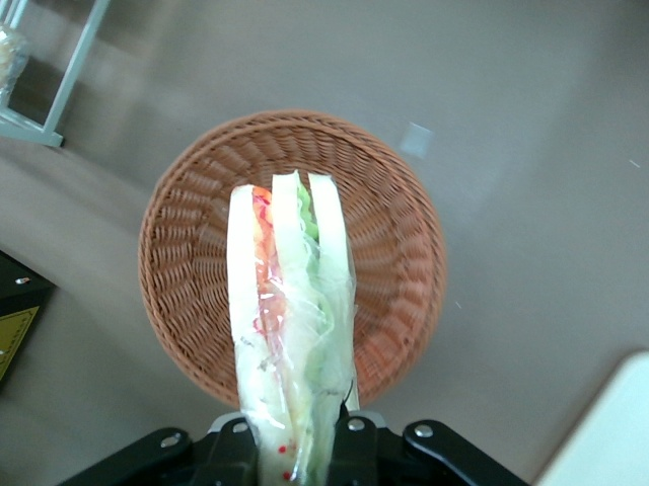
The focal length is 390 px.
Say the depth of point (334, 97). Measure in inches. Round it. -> Its depth is about 16 in.
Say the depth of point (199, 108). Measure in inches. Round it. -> Its depth is about 17 in.
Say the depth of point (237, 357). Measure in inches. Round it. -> Its depth is about 5 in.
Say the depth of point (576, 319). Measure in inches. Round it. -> Its depth is about 16 in.
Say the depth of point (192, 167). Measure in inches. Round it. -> Its depth is about 15 in.
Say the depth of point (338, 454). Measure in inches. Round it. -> Its depth is about 4 in.
